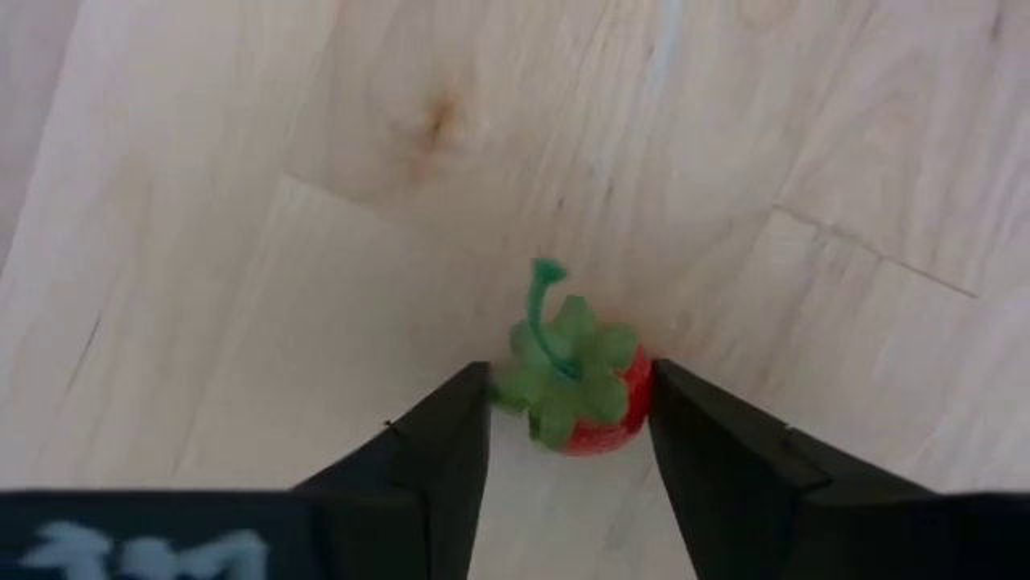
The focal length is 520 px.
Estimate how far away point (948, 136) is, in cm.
10.2
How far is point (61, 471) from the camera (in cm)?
11.5
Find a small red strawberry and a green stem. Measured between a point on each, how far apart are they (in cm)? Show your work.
Small red strawberry: at (573, 379), depth ≈ 10.2 cm
Green stem: at (549, 273), depth ≈ 10.6 cm
Offset in the image plane ≈ 2.1 cm
Depth offset = 10.6 − 10.2 = 0.4 cm
Total distance = √(offset in the image plane² + depth offset²) = √(2.1² + 0.4²) = 2.1 cm
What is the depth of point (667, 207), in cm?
10.5
